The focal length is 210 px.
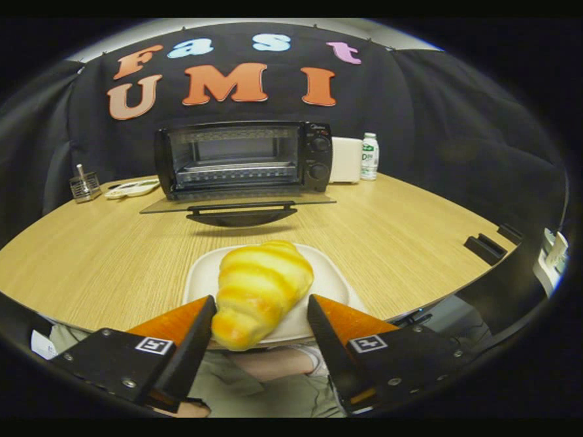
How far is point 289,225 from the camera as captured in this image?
33.9 centimetres

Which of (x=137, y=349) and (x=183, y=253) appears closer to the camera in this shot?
(x=137, y=349)

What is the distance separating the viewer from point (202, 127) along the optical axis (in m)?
0.34

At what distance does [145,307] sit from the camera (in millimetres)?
152

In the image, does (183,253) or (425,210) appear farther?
(425,210)

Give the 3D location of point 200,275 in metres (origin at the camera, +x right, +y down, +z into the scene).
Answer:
(-0.092, 0.068, 0.197)

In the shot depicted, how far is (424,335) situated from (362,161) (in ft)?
2.04

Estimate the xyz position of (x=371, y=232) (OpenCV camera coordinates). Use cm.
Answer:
(13.0, 2.4, 32.8)

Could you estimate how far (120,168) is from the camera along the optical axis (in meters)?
0.74

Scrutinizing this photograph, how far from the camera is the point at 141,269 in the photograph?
204 millimetres

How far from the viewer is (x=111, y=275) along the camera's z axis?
0.18 meters

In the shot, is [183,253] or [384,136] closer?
[183,253]

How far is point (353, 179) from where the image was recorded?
0.56m

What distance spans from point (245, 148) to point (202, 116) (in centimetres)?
39.2

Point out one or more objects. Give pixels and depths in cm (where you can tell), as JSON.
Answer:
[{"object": "white box", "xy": [346, 159], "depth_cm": 52.9}, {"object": "white plate", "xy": [329, 278], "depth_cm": 21.0}, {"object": "black toaster oven", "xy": [243, 155], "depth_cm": 57.5}, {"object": "wooden table", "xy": [112, 251], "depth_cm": 22.6}, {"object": "handle", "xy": [241, 215], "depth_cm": 27.5}, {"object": "golden croissant", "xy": [259, 291]}]

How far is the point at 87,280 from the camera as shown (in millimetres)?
161

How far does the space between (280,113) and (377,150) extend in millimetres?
459

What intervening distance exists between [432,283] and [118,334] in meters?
0.30
